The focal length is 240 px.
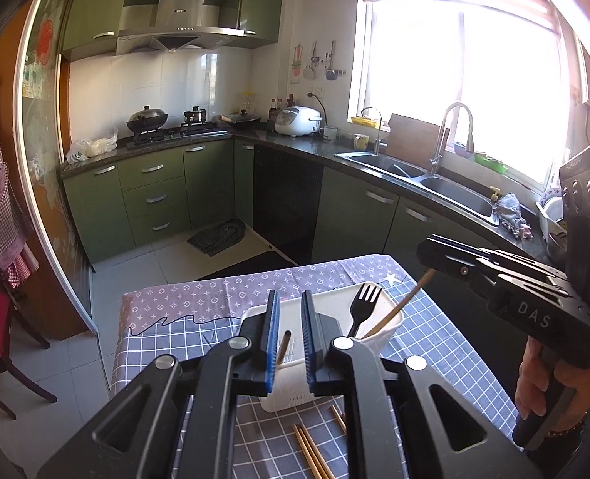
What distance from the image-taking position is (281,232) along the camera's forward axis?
60.46 inches

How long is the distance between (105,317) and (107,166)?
0.917m

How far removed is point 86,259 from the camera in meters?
1.195

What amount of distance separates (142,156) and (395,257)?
1.534 meters

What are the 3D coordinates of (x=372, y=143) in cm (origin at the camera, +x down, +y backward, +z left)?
(-59.4, -133.1, -48.3)

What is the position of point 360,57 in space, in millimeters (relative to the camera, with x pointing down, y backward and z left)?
(-1266, -1246, -466)

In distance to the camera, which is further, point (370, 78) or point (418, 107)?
point (370, 78)

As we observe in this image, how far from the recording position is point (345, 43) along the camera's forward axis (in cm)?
121.6

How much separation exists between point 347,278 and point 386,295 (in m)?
0.257

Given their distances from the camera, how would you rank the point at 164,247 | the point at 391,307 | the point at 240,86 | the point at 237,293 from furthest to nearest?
the point at 240,86 > the point at 164,247 > the point at 237,293 > the point at 391,307

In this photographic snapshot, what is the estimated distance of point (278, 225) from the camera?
1545mm

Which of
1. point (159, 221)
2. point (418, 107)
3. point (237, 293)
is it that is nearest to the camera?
point (237, 293)

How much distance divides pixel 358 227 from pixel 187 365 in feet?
3.373

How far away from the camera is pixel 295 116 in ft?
4.678

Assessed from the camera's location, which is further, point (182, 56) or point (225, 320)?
point (182, 56)

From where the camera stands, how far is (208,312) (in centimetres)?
37.5

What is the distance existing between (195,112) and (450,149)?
1765 mm

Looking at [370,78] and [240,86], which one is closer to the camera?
[370,78]

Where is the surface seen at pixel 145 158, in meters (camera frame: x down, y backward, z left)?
(-0.520, -1.233, 0.949)

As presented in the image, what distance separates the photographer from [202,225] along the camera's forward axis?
1.806 meters

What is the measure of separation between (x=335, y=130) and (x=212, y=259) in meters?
1.256

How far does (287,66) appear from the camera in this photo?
1.627 metres

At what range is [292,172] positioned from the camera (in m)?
1.254
